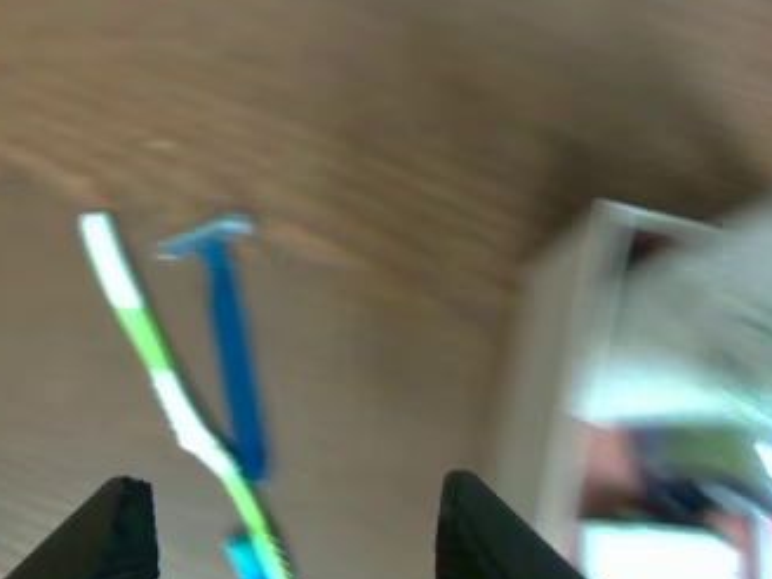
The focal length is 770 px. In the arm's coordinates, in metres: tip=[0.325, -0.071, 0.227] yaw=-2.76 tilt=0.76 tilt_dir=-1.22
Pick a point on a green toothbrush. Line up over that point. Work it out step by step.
Green toothbrush: at (201, 441)
Spot straight below the gripper: (257, 491)
Offset right in the picture ≈ -0.024 m
Offset up in the picture ≈ 0.020 m
Picture right, in the arm's axes = (cos(yaw), sin(yaw)) = (cos(-2.76), sin(-2.76)) = (-0.928, -0.372)
Picture up, in the arm's axes = (-sin(yaw), cos(yaw)) = (0.372, -0.928)
Move = offset right × picture right + offset up × picture up = -0.024 × (-0.928, -0.372) + 0.020 × (0.372, -0.928) = (0.030, -0.010) m
New position = tip + move = (0.325, -0.071) + (0.030, -0.010) = (0.355, -0.081) m
Length of the move = √(0.030² + (-0.010)²) = 0.032 m
Lined up before the move (within 0.02 m)? 0.032 ≥ 0.02, so no
